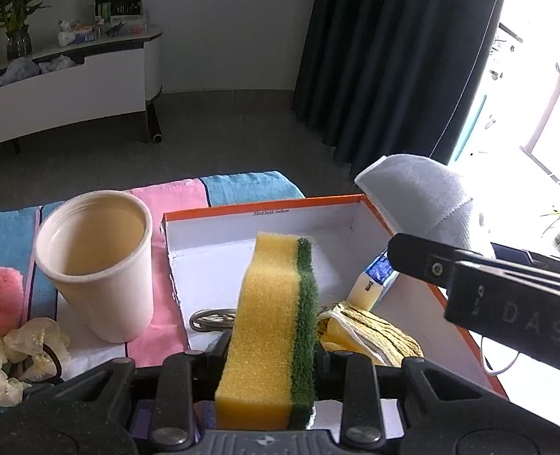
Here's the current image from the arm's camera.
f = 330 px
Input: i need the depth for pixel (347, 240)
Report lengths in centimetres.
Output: 38.2
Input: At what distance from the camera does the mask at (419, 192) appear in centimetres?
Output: 16.2
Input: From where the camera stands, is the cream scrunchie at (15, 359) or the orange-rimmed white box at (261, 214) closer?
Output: cream scrunchie
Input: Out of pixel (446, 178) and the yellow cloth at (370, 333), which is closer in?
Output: pixel (446, 178)
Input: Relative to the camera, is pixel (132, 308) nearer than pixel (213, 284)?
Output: Yes.
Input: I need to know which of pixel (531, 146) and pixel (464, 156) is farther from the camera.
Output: pixel (531, 146)
